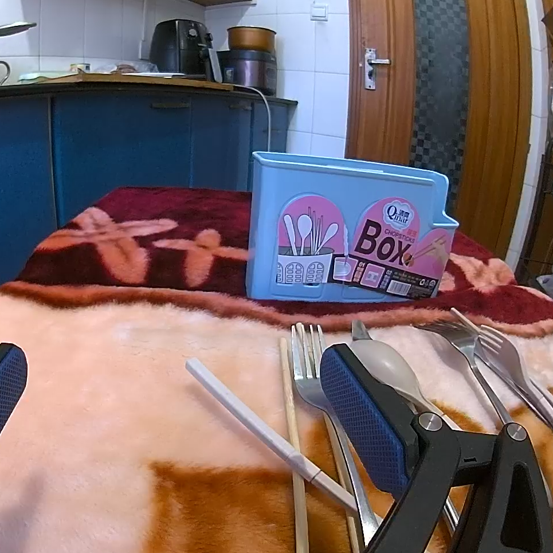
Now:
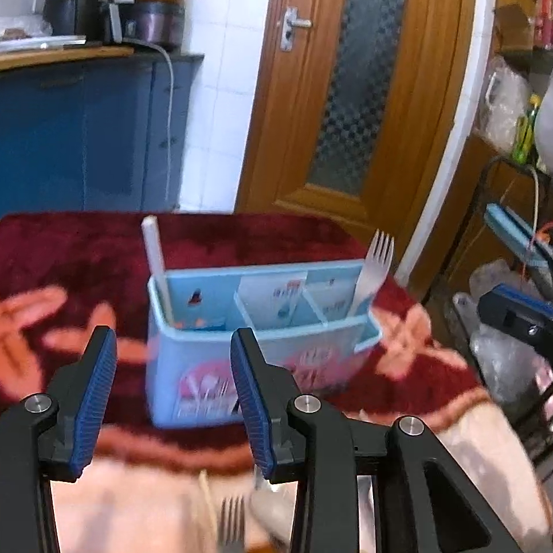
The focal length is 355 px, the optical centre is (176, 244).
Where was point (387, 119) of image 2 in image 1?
[468, 149]
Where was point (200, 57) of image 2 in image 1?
[294, 103]
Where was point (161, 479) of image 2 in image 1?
[258, 327]
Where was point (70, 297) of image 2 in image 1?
[180, 225]
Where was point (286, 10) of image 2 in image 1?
[366, 51]
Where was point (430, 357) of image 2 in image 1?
[517, 288]
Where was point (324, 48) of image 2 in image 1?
[404, 84]
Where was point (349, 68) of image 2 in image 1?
[429, 101]
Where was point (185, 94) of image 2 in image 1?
[283, 138]
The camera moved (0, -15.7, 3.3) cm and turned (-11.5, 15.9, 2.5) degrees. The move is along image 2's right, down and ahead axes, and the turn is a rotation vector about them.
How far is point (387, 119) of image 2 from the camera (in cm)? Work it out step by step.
Same point in image 1: (468, 149)
Lens distortion: too large to triangulate
Estimated depth ≈ 119.4 cm
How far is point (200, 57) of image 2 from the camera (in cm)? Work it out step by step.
Same point in image 1: (294, 103)
Lens distortion: too large to triangulate
Estimated depth ≈ 139.6 cm
